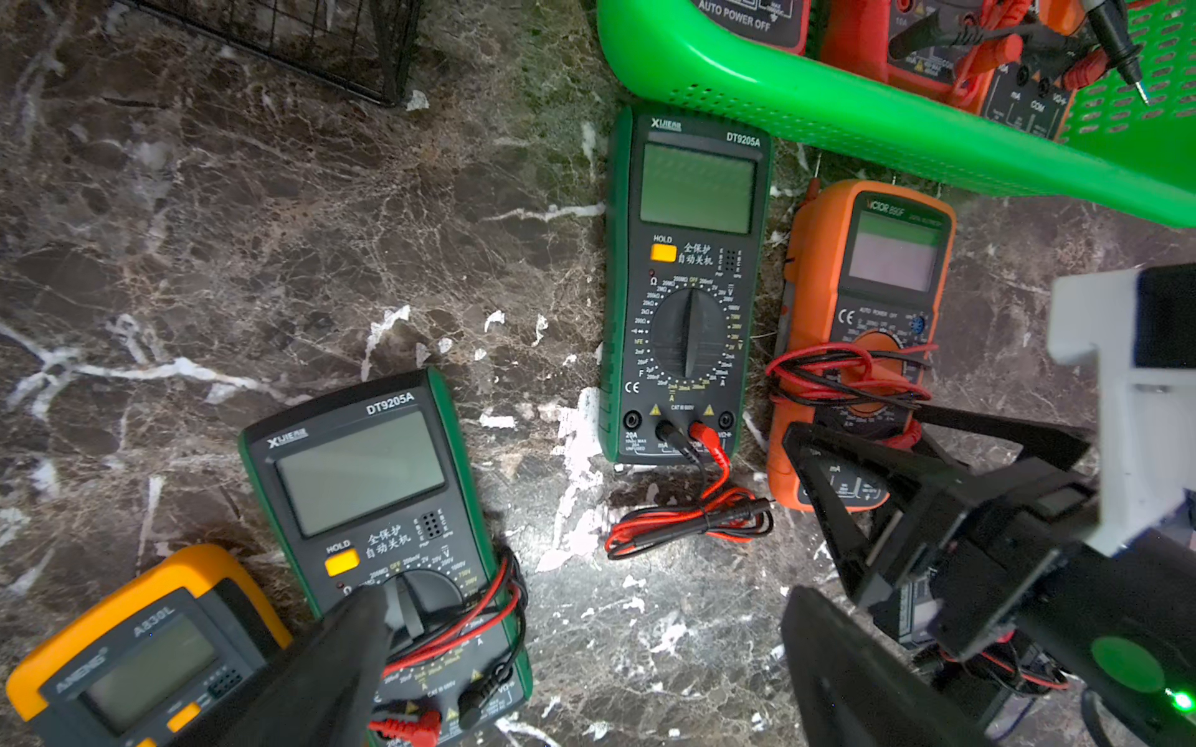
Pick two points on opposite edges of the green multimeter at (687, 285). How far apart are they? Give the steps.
Real span ≈ 8.1 cm
Opposite edges: (607, 282), (755, 288)
Span in pixels = √((755 - 607)² + (288 - 282)²) = 148 px
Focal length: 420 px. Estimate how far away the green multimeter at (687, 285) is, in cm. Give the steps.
Distance from the camera = focal length × real span / span in pixels = 420 × 8.1 / 148 = 23.0 cm
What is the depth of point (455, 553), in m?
0.198
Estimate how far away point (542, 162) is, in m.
0.216
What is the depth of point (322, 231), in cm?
19.6
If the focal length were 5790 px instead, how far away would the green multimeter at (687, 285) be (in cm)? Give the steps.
Distance from the camera = focal length × real span / span in pixels = 5790 × 8.1 / 148 = 316.9 cm
